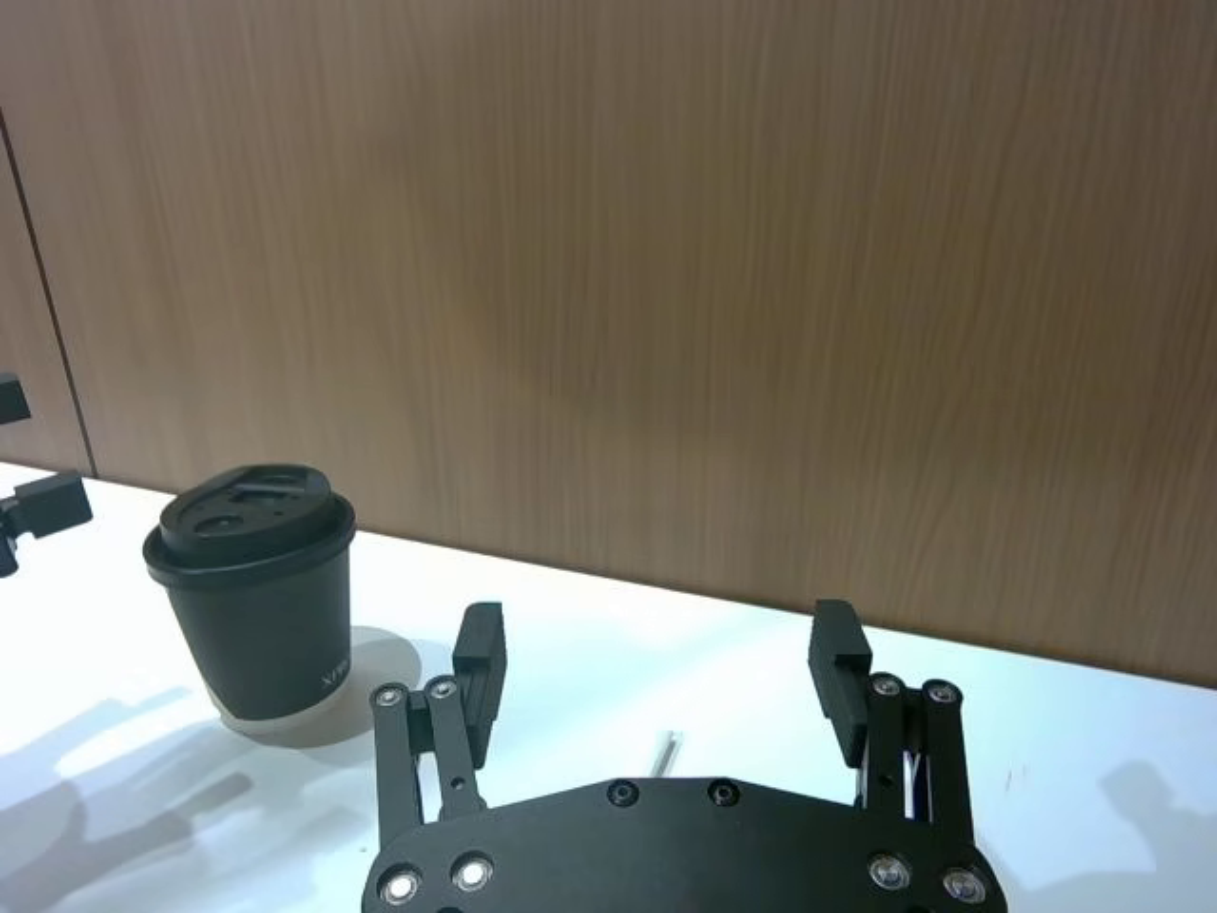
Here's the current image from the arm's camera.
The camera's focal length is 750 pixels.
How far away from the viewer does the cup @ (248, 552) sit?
30.6 cm from the camera.
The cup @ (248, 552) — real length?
About 12.0 cm.
